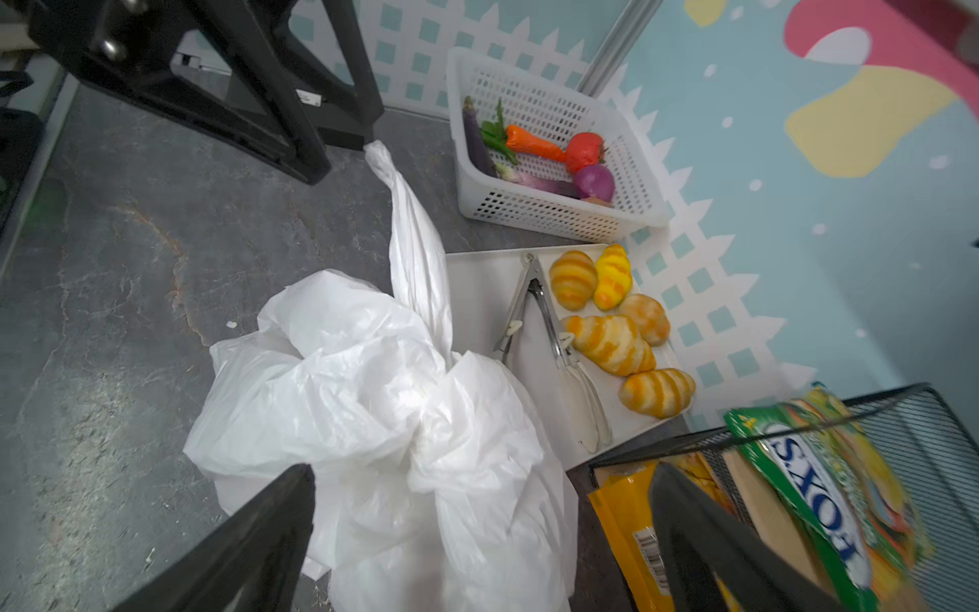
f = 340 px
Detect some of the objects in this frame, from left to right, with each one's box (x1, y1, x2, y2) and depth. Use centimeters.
1. white plastic basket: [447, 48, 668, 243], 60.8 cm
2. white tray: [447, 244, 679, 470], 45.6 cm
3. purple eggplant: [462, 96, 498, 178], 49.3 cm
4. metal tongs: [494, 253, 612, 453], 41.1 cm
5. purple eggplant: [496, 163, 580, 199], 55.6 cm
6. orange carrot: [506, 125, 565, 162], 59.2 cm
7. bread roll: [549, 250, 598, 311], 47.8 cm
8. bread roll: [563, 315, 656, 376], 44.7 cm
9. red tomato: [565, 133, 603, 175], 59.6 cm
10. purple onion: [573, 164, 615, 202], 57.1 cm
11. yellow snack bag: [589, 453, 740, 612], 33.1 cm
12. bread roll: [592, 244, 632, 311], 52.6 cm
13. bread roll: [617, 294, 671, 346], 48.9 cm
14. bread roll: [619, 368, 696, 419], 45.1 cm
15. green snack bag: [725, 384, 932, 612], 24.1 cm

